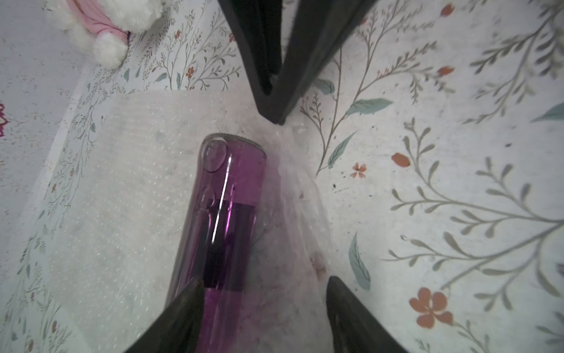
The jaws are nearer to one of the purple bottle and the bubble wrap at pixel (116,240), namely the purple bottle.
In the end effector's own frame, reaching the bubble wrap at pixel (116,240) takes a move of 195 mm left, 97 mm down and 129 mm forward.
